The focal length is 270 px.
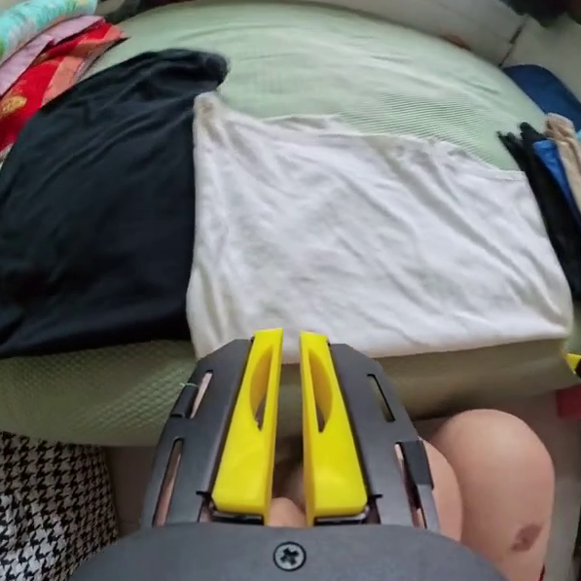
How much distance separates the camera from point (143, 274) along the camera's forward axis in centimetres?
22.2

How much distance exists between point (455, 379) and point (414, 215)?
19.8cm

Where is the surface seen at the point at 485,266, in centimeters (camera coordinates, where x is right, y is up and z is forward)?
(24.4, 4.2, 29.7)

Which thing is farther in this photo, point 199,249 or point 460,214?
point 460,214

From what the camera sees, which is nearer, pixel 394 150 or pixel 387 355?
pixel 387 355

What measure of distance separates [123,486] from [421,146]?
98.5cm

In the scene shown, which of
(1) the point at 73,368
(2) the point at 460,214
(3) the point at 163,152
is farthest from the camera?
(2) the point at 460,214

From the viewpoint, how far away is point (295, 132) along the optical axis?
1.116ft

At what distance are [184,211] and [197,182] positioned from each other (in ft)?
0.115

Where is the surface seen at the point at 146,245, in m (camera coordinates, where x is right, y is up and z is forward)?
(-0.129, 0.045, 0.230)

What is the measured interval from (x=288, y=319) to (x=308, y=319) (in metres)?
0.018

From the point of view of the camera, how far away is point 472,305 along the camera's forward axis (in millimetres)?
270

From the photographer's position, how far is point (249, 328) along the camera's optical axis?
23.2cm

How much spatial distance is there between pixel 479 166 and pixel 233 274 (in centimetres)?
44.6

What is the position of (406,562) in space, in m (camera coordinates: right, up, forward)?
(0.024, -0.054, 0.034)

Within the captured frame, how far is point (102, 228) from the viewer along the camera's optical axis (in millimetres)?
223

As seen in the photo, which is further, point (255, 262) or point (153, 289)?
point (255, 262)

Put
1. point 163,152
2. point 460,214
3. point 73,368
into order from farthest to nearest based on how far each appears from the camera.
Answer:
point 460,214
point 163,152
point 73,368

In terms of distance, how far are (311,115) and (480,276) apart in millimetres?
316

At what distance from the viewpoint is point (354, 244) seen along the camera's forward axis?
0.279m

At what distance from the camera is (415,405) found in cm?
26.5

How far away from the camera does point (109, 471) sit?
51.5cm

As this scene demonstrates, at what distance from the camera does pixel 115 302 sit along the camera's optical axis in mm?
210
